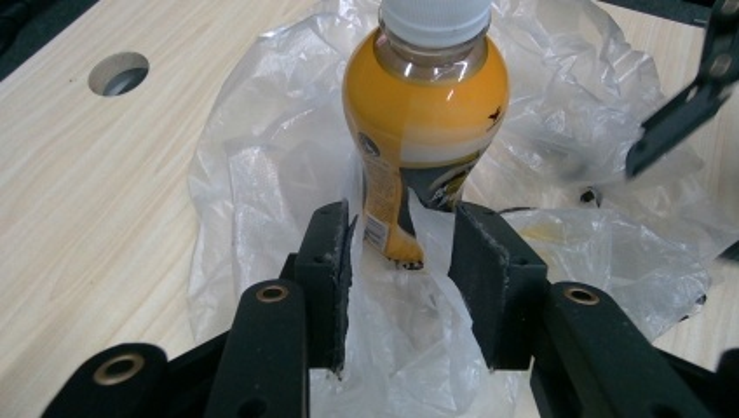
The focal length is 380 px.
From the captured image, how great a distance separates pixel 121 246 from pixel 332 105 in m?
0.166

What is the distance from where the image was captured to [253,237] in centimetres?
16.4

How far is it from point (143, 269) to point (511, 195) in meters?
0.239

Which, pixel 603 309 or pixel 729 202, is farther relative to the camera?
pixel 729 202

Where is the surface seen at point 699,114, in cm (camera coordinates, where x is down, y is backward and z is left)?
(-3.5, -13.8, -12.1)

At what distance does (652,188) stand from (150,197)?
1.072 feet

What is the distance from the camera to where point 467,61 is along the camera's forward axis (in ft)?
0.373

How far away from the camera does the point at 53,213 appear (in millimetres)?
257

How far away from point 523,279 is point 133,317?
0.234 metres

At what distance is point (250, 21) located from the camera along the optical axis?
332 millimetres

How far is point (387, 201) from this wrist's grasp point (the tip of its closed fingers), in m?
0.061

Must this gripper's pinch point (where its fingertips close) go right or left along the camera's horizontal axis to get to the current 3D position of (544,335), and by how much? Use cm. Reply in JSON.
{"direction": "right", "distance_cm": 2.4}

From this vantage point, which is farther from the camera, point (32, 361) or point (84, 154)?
point (84, 154)

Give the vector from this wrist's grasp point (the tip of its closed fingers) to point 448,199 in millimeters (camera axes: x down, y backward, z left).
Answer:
(-12, -55, -26)

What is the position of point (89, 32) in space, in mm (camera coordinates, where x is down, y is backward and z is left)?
(-158, -335, 250)

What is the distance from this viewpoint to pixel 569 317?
0.063m

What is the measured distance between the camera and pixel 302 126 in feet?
0.645

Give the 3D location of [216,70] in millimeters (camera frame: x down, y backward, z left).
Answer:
(-114, -308, 125)

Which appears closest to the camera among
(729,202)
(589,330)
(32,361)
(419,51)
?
(589,330)

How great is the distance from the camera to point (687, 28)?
30.9cm

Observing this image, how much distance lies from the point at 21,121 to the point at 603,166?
1.363 feet

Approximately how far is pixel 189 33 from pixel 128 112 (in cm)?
9.1

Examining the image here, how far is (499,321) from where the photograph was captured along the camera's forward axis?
7.7 cm

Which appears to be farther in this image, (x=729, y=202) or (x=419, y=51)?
(x=729, y=202)

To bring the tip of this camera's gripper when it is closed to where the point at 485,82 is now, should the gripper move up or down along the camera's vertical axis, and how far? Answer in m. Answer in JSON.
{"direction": "up", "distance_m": 0.047}

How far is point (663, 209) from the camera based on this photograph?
0.235m

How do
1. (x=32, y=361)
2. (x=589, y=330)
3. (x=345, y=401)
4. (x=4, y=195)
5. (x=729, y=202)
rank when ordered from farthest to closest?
(x=4, y=195) > (x=729, y=202) > (x=32, y=361) > (x=345, y=401) > (x=589, y=330)
